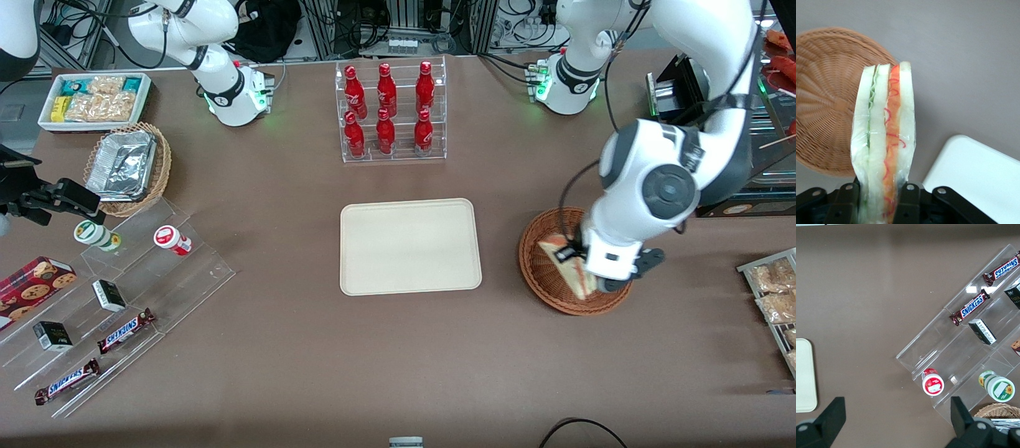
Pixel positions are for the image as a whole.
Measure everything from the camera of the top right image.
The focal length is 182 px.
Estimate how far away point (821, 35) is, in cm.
32.3
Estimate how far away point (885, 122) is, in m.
0.135
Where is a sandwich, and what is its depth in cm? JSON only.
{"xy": [883, 135], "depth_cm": 13.0}
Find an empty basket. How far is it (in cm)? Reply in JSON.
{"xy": [806, 103], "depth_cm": 39.6}
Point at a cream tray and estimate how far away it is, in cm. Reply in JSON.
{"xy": [988, 177], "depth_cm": 41.9}
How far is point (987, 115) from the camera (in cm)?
38.8
